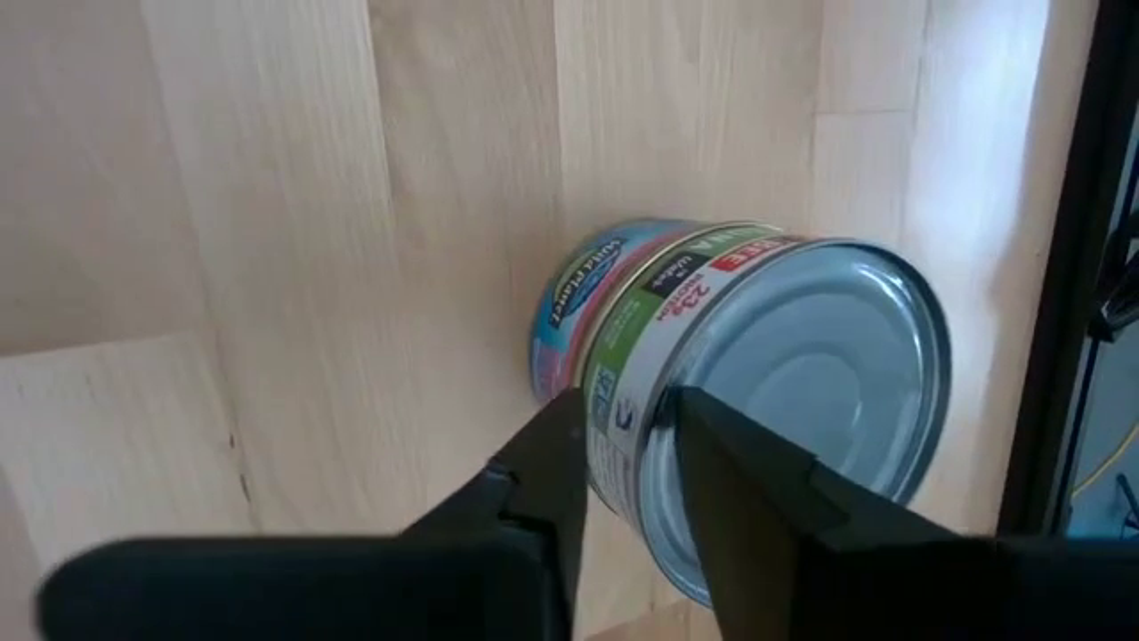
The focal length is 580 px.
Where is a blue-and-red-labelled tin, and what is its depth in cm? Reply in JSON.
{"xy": [602, 264], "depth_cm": 15.0}
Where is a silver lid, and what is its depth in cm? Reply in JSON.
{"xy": [815, 348], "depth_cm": 12.2}
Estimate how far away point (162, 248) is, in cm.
13.2
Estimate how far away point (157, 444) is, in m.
0.14
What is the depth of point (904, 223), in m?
0.22
